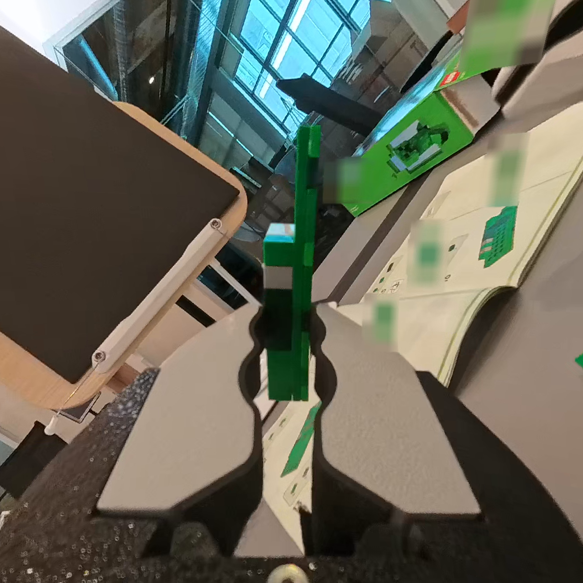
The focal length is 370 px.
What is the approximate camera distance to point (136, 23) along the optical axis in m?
4.27

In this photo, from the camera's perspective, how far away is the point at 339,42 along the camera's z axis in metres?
5.08

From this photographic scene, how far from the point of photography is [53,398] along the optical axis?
35.6 centimetres

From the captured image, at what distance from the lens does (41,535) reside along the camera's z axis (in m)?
0.05

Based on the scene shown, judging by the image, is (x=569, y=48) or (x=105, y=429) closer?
(x=105, y=429)

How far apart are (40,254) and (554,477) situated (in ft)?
1.55

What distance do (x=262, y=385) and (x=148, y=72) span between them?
576.3 centimetres

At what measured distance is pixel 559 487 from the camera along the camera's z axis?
0.410ft

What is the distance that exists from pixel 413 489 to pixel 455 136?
19.61 inches

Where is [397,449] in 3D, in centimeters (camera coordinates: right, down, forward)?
(2.1, 3.3, 7.1)

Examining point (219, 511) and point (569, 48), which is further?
point (569, 48)

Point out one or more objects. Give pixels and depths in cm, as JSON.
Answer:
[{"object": "booklet", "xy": [509, 236], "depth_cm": 25.9}, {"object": "flat green lego build", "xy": [294, 274], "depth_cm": 12.4}, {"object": "green set box", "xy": [415, 151], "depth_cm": 52.2}]

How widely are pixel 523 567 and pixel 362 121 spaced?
1260 mm

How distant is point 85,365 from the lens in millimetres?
368

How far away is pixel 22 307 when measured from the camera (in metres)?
0.38

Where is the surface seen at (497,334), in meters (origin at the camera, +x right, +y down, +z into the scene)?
(0.114, 0.026, 0.204)

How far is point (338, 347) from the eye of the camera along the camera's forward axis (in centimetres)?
10.2
